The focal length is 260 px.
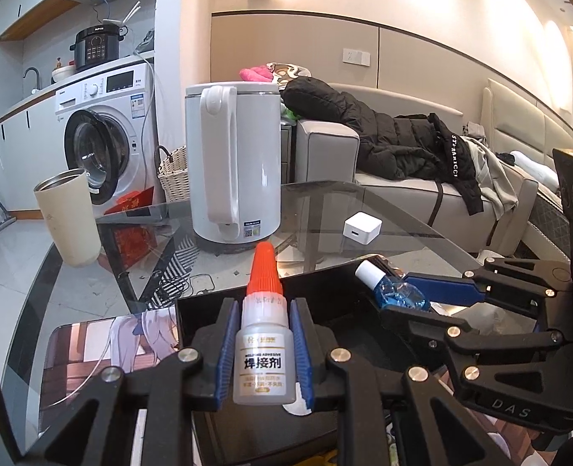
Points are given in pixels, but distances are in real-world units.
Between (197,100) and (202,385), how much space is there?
0.993ft

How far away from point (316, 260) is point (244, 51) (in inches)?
57.72

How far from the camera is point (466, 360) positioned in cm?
8.5

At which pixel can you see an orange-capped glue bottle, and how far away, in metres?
(263, 350), 0.095 metres

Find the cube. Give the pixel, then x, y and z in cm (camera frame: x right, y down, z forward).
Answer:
(362, 228), at (11.6, -0.7, 38.1)

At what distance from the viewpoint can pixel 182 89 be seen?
92.2 cm

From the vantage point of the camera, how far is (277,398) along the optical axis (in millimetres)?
86

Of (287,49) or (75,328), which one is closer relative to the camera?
(75,328)

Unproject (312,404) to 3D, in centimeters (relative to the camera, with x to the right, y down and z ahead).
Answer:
(0.9, 5.1, 6.6)

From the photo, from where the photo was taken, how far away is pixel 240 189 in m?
0.332

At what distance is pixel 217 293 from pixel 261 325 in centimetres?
8.1

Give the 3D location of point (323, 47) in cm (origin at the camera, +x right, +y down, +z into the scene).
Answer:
(24.4, -110.4, 124.3)

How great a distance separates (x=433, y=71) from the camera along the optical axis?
126.9 centimetres

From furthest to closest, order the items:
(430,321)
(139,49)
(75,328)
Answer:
(139,49)
(75,328)
(430,321)

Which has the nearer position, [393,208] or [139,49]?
[393,208]

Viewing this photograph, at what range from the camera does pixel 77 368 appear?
6.16 inches

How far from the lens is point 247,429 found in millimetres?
146

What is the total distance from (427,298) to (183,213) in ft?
1.351

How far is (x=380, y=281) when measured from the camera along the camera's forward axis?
6.07 inches
